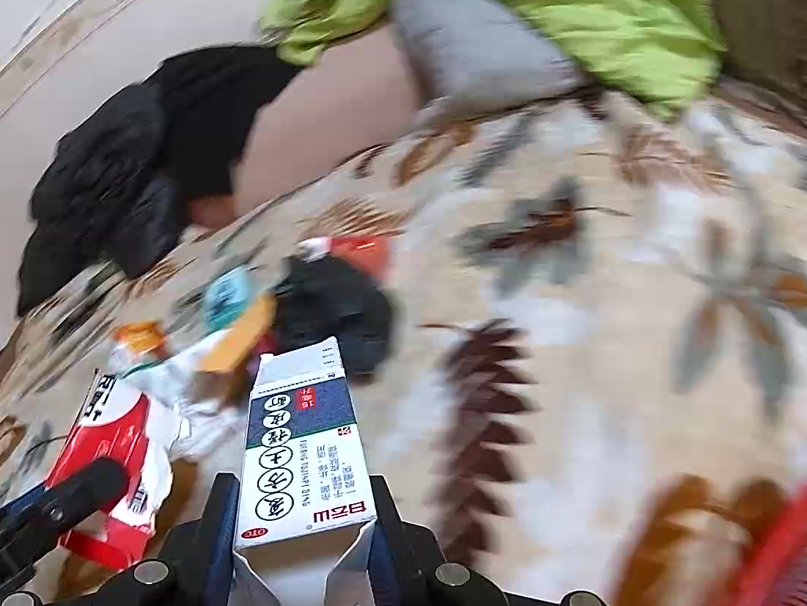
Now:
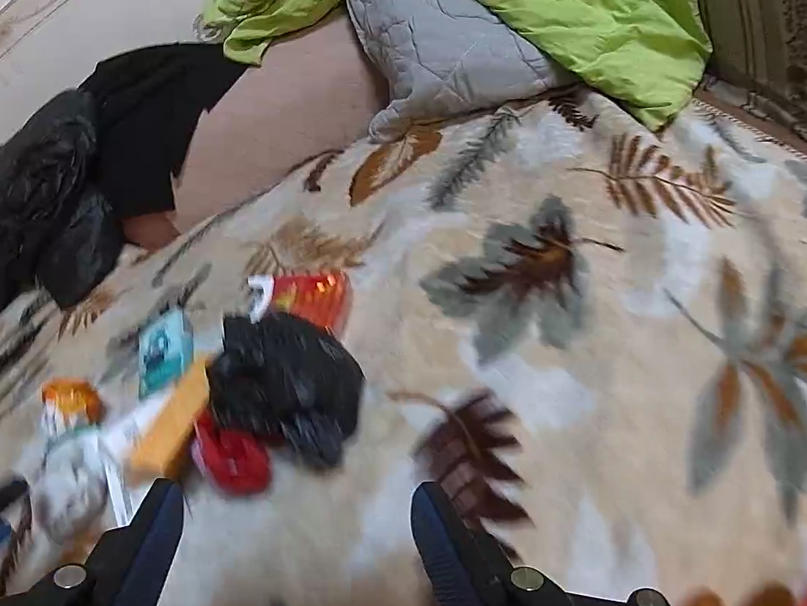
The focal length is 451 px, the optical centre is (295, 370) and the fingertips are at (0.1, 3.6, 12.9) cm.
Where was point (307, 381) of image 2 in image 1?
[354, 308]
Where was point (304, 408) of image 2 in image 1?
[350, 333]
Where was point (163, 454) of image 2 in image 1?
[228, 363]
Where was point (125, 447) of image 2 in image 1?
[192, 366]
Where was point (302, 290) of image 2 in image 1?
[352, 247]
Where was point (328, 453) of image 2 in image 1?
[367, 368]
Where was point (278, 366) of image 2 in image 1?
[331, 294]
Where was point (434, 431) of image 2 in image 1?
[455, 350]
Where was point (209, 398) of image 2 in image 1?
[271, 321]
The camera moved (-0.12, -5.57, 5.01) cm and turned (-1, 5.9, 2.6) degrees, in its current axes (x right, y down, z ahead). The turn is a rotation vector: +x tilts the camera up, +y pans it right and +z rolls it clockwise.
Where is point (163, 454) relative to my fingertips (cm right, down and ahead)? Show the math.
Match in image 1: (228, 363)
Lens distortion: small
With the camera's turn undone = (228, 363) rotated by (1, -5.9, -2.6) degrees = (179, 359)
Parallax in y = 359 - 454 = -95 px
Pixels from centre = 359 - 370 = -11 px
Depth = (focal length × move down - pixels from centre × move ahead) / parallax = (451 × (-5.57) - (-11) × 5.01) / (-95) = (-2512.07 - (-55.11)) / (-95) = -2456.96 / (-95) = 25.9 cm
Right of the camera ≈ -7.9 cm
Down from the camera ≈ 5.0 cm
Offset = (right, down, depth) - fingertips = (-7.9, 5.0, 25.9) - (0.1, 3.6, 12.9) = (-8.0, 1.4, 13.0) cm
Between the fingers? no
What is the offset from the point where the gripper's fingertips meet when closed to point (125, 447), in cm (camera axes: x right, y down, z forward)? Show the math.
Match in image 1: (192, 366)
Lens distortion: small
With the camera's turn undone = (192, 366) rotated by (1, -5.9, -2.6) degrees = (142, 364)
Parallax in y = 364 - 447 = -83 px
Pixels from centre = 364 - 370 = -6 px
Depth = (focal length × move down - pixels from centre × move ahead) / parallax = (451 × (-5.57) - (-6) × 5.01) / (-83) = (-2512.07 - (-30.06)) / (-83) = -2482.01 / (-83) = 29.9 cm
Right of the camera ≈ -12.0 cm
Down from the camera ≈ 5.4 cm
Offset = (right, down, depth) - fingertips = (-12.0, 5.4, 29.9) - (0.1, 3.6, 12.9) = (-12.1, 1.8, 17.0) cm
Between the fingers? no
